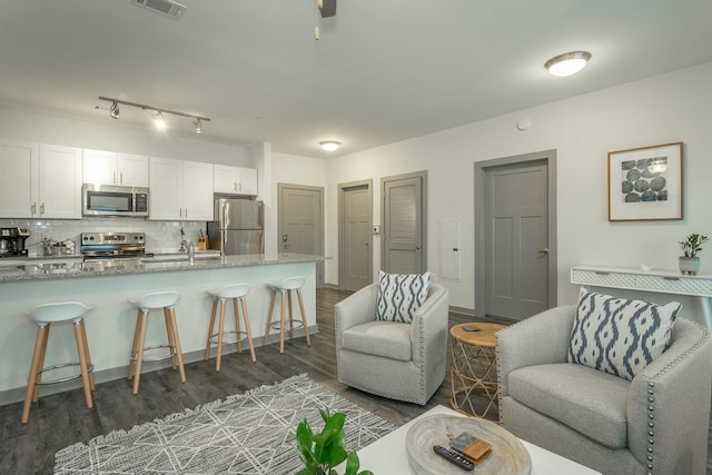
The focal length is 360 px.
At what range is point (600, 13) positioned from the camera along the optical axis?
2455mm

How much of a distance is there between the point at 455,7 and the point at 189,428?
126 inches

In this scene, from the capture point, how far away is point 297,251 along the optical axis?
22.6 ft

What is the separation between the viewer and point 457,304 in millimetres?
5145

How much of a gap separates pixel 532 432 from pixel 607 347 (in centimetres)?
60

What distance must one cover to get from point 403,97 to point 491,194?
186 cm

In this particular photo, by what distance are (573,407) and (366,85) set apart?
3.21m

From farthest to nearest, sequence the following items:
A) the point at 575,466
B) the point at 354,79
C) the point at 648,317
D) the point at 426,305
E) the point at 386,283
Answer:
the point at 354,79
the point at 386,283
the point at 426,305
the point at 648,317
the point at 575,466

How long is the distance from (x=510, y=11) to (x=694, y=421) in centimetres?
254

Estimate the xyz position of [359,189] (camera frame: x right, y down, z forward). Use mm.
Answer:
(74, -908, 6750)

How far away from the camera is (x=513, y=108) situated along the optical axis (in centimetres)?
436

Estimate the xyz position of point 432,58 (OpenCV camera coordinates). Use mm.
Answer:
(663, -1559, 3096)

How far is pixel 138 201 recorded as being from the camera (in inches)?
191

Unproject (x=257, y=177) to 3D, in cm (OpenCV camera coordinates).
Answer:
(-167, -102, 604)

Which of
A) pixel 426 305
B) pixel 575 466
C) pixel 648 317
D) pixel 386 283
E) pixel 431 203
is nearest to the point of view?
pixel 575 466

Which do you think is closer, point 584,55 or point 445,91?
point 584,55

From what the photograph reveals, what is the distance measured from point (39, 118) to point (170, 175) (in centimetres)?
158

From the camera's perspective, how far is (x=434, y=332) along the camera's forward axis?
243cm

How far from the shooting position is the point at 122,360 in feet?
9.64

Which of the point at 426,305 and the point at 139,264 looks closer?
the point at 426,305

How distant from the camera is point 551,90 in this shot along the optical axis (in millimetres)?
3807

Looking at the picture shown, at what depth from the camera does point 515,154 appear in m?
4.50

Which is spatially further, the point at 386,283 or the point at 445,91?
the point at 445,91
